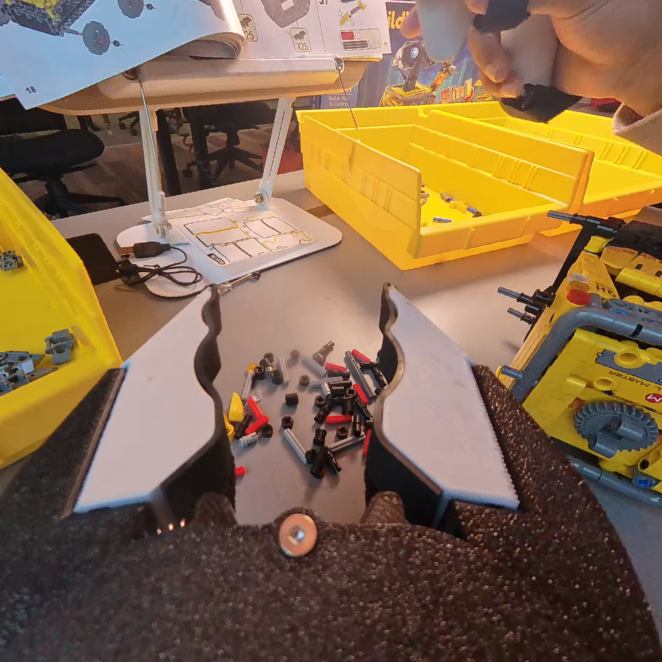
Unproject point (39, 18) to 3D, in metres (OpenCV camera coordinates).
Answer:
(-0.156, -0.167, 0.163)

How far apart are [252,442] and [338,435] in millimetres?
52

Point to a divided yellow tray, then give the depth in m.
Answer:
[448,184], 0.507 m

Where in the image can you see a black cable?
(151, 250)

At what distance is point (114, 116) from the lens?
3638 mm

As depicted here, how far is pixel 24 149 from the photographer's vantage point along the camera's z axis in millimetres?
1350

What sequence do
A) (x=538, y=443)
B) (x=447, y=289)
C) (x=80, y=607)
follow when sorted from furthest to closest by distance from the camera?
(x=447, y=289) → (x=538, y=443) → (x=80, y=607)

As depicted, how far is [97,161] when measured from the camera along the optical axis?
262.6cm

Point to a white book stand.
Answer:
(274, 148)

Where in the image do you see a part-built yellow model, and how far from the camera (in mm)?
[607, 378], 153 mm

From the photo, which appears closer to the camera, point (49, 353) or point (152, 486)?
point (152, 486)

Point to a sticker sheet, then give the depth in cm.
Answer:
(245, 235), 35.9 cm

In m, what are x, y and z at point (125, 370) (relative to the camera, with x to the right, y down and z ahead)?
(-0.055, 0.011, 0.086)

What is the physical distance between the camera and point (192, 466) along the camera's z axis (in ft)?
0.211

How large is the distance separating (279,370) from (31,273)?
272 millimetres

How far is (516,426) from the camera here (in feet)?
0.258

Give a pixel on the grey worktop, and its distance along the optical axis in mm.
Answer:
[340,296], 315 mm

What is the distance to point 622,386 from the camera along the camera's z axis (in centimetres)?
15.3

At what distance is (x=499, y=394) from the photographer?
8.7cm

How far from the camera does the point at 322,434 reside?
7.79 inches

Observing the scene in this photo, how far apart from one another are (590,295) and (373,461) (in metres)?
0.136

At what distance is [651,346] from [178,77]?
300mm

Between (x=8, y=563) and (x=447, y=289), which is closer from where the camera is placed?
(x=8, y=563)
